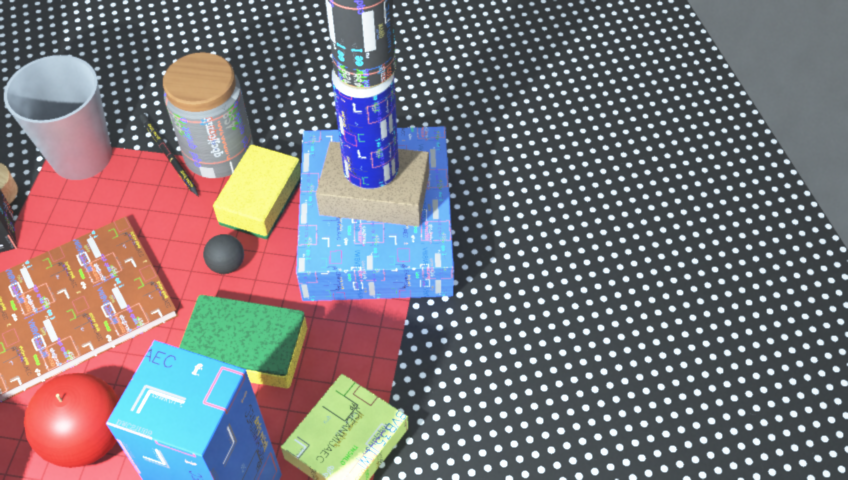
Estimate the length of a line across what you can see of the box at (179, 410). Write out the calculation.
Physical size ≈ 11.0 cm
Edge pixels: (114, 410), (259, 410)
Size in pixels = 259 − 114 = 145 px
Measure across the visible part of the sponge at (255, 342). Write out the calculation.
Physical size ≈ 10.8 cm
Edge pixels: (185, 330), (300, 350)
Size in pixels = √((300 − 185)² + (350 − 330)²) = 117 px
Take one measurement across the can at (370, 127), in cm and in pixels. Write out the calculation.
Physical size ≈ 5.1 cm
Edge pixels: (338, 129), (396, 126)
Size in pixels = √((396 − 338)² + (129 − 126)²) = 58 px
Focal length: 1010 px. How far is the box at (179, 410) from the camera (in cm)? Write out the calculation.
Depth = focal length × physical size ÷ size in pixels = 1010 × 11.0 ÷ 145 = 76.6 cm
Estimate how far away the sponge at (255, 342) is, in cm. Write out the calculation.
Depth = focal length × physical size ÷ size in pixels = 1010 × 10.8 ÷ 117 = 93.2 cm
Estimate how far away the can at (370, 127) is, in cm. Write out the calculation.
Depth = focal length × physical size ÷ size in pixels = 1010 × 5.1 ÷ 58 = 88.8 cm
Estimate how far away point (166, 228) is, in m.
1.040
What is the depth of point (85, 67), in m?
1.029
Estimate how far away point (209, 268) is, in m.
0.990
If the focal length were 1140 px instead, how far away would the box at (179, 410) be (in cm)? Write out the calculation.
Depth = focal length × physical size ÷ size in pixels = 1140 × 11.0 ÷ 145 = 86.5 cm
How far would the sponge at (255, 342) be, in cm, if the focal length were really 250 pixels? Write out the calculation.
Depth = focal length × physical size ÷ size in pixels = 250 × 10.8 ÷ 117 = 23.1 cm
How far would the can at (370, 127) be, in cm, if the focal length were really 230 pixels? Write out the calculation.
Depth = focal length × physical size ÷ size in pixels = 230 × 5.1 ÷ 58 = 20.2 cm
